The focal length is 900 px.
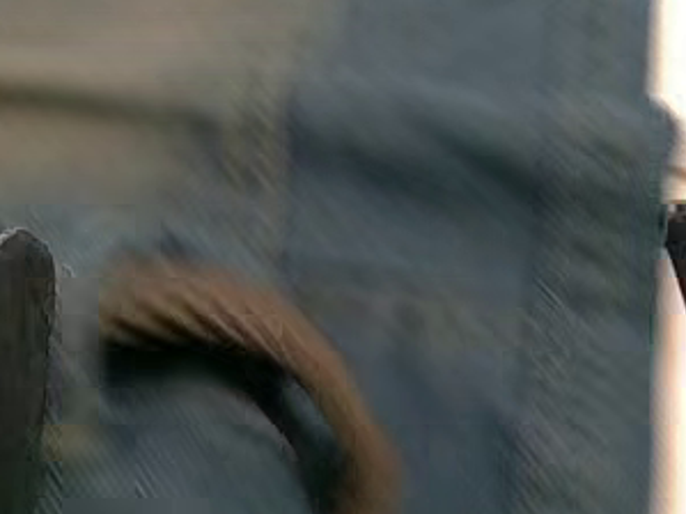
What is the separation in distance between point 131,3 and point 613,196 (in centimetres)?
12.7

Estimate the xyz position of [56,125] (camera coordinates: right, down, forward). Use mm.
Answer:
(-66, -31, 202)

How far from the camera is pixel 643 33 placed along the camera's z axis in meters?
0.21

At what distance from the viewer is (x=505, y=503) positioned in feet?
0.48

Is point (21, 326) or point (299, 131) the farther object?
point (299, 131)

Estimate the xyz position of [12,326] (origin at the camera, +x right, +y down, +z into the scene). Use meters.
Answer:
(-0.032, 0.007, 0.083)

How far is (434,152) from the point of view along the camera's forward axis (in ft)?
0.62

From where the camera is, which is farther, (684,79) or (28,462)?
(684,79)

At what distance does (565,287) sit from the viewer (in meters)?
0.17

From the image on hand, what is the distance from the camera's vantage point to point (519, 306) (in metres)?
0.17

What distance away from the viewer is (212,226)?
0.18 metres

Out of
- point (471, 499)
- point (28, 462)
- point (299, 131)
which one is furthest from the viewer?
point (299, 131)

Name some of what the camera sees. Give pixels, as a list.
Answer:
- braided belt (287, 336)

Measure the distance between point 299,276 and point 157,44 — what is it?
0.07 meters

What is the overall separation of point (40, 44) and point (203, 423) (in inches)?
5.18

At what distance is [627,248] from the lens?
0.580 feet

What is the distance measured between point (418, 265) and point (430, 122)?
3.3 cm

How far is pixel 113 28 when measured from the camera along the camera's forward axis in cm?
21.7
